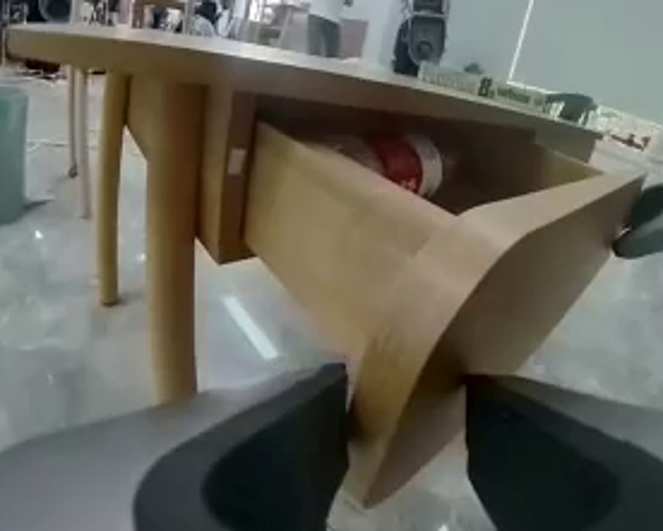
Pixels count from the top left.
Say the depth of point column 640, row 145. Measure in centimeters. 215.7cm, roughly.
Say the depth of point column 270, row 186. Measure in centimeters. 19.1cm, roughly.
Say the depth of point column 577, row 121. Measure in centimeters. 236.6cm, roughly.
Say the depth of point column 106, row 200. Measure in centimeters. 51.8cm, roughly.
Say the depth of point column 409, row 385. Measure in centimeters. 10.2cm, roughly.
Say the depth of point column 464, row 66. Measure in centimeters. 325.7cm, roughly.
